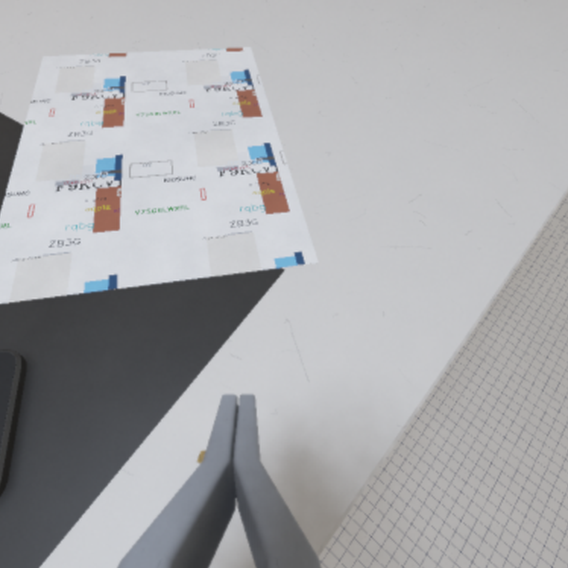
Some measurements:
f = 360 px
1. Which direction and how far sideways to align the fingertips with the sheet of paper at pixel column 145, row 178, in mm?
88 to the left
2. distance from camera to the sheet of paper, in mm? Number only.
275
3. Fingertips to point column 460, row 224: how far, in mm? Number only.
238
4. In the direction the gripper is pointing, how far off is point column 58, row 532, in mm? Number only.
14
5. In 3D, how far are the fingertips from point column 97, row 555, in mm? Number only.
111
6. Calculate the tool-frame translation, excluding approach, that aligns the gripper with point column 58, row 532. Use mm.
85 to the left, 84 down
